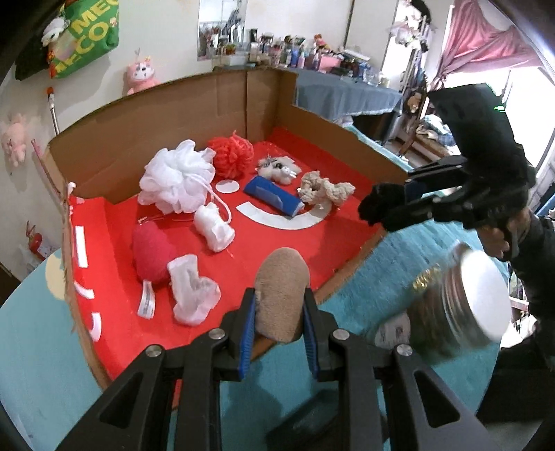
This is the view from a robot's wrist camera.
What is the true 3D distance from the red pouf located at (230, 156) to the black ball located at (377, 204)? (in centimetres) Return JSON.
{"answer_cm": 18}

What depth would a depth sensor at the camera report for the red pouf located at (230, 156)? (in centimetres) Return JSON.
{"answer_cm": 24}

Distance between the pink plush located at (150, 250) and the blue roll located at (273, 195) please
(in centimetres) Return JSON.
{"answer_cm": 15}

